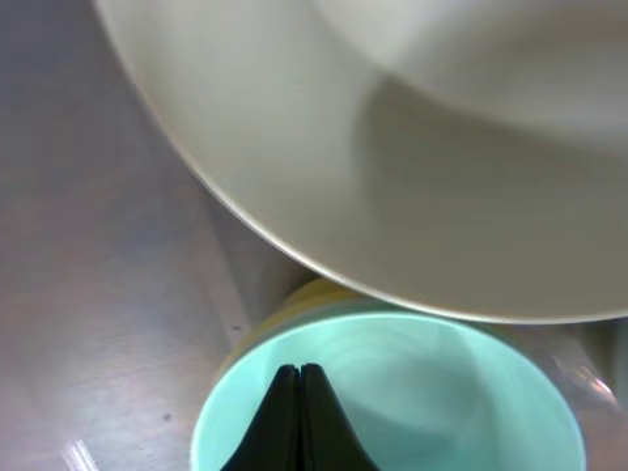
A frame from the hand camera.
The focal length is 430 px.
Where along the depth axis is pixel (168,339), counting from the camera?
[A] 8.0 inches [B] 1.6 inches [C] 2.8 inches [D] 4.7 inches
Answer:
A
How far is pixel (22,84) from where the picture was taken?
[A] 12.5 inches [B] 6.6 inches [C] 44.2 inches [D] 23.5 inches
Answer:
B
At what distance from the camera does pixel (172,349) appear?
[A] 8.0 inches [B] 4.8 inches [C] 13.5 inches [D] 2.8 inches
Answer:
A
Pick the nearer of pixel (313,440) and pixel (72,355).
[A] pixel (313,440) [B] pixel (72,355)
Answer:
A
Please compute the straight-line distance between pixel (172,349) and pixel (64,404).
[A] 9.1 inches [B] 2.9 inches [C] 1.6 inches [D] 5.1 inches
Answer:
B
